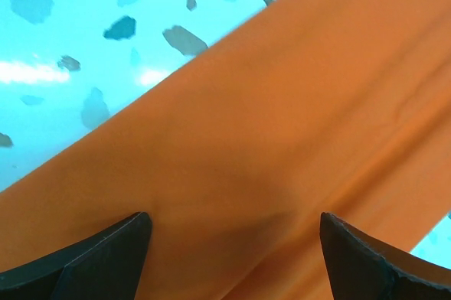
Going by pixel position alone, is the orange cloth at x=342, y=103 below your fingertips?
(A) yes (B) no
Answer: B
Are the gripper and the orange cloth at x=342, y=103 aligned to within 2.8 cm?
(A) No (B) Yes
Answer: A
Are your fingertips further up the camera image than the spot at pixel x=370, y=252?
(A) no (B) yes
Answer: B
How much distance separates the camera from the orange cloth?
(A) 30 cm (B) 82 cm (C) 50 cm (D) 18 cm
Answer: D
